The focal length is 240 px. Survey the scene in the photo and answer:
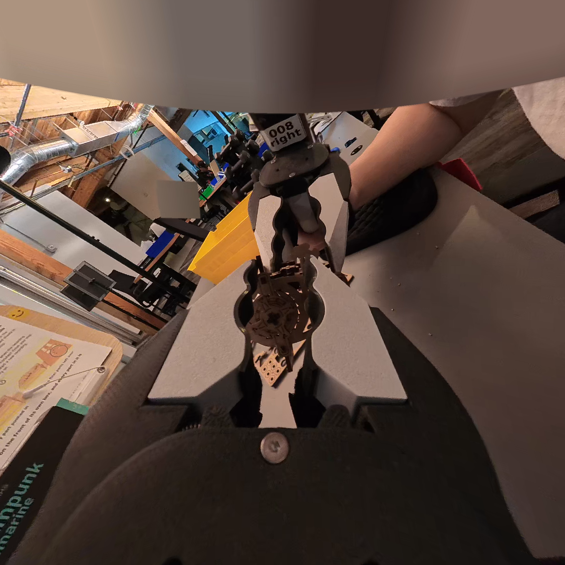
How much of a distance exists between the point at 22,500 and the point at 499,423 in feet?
1.44

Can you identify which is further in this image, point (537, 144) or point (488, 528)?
point (537, 144)

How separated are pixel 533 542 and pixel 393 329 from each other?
13.9cm

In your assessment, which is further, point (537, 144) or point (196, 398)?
point (537, 144)

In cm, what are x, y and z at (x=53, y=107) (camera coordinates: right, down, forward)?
(-345.7, -264.2, 358.6)

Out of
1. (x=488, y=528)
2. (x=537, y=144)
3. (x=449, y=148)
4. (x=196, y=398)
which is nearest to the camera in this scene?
(x=488, y=528)

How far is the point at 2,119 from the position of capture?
2.94 metres

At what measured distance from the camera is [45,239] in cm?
427.2

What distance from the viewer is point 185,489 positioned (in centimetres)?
4.5

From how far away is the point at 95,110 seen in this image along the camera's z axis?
4.88 metres

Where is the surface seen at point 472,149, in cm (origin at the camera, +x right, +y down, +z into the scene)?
(108.8, -76.2, 136.0)

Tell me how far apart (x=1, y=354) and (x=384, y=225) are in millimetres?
602

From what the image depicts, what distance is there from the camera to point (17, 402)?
342 mm

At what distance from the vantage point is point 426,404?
6.2 cm

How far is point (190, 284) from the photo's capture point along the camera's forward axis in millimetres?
2686

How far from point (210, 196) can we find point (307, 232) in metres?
4.41

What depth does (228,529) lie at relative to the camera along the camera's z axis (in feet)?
0.13
